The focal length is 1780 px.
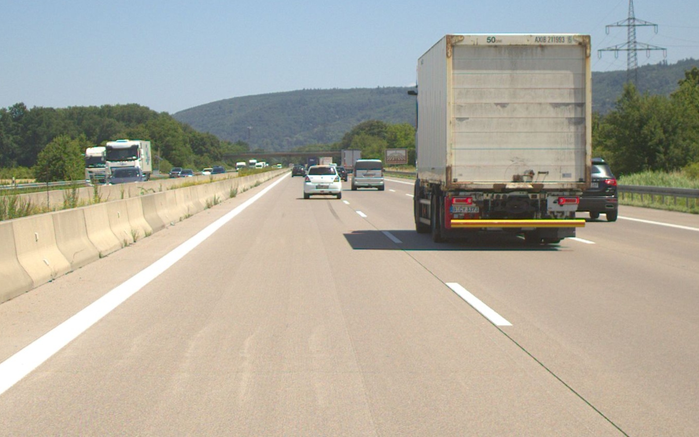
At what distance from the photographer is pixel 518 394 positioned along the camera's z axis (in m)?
11.9

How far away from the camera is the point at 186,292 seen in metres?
20.9

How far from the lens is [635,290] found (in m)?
21.4

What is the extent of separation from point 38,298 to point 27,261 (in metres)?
1.43

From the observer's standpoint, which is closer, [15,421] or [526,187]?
[15,421]

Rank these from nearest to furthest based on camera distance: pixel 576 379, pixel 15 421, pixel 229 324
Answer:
pixel 15 421 < pixel 576 379 < pixel 229 324

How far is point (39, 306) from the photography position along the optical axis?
61.7 feet

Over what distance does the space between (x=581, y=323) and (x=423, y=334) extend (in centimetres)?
197

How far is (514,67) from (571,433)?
66.4 ft

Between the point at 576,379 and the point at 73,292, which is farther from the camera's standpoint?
the point at 73,292

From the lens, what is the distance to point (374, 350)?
48.0 ft

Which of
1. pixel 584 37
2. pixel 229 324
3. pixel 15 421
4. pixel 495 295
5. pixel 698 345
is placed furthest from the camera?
pixel 584 37

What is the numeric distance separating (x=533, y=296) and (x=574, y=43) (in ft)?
34.0

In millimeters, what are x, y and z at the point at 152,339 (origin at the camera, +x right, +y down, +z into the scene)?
(-1715, 1043, 15445)

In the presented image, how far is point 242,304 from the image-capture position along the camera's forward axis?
19279 mm

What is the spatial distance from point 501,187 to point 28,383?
18.6 metres

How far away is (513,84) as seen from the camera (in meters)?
30.1

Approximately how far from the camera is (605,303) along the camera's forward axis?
19660 mm

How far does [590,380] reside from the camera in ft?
41.8

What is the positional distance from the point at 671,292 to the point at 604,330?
5.13 m

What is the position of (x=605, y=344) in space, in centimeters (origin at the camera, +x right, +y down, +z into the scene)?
(219, 107, 1527)

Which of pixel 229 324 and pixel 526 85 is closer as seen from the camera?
pixel 229 324

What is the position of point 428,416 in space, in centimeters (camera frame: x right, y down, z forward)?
(48, 119, 1079)
